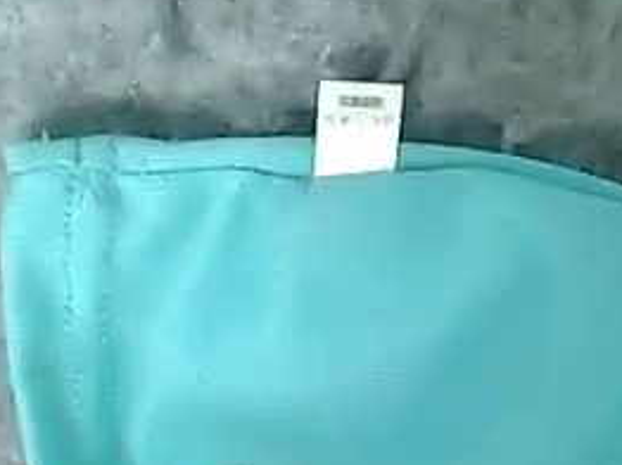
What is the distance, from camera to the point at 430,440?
7.09 inches

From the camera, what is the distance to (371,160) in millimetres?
170

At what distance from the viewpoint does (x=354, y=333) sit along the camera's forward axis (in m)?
0.176

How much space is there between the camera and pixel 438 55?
16.5 centimetres

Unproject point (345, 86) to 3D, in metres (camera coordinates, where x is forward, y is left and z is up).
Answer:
(0.166, -0.005, 0.022)

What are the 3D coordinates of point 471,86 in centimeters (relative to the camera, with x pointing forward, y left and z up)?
(16.7, -2.4, 2.2)

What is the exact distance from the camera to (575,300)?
17.5 cm

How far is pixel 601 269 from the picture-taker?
0.573ft

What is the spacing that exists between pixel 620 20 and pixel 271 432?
8.5cm

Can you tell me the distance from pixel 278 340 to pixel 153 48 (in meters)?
0.050

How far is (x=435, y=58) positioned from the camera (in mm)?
165

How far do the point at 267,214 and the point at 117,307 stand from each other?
0.030 metres

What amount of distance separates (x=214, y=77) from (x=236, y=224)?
2.3 cm

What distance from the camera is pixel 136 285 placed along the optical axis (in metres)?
0.178

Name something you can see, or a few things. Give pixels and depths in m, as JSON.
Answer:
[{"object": "white label", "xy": [359, 126], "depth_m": 0.168}]
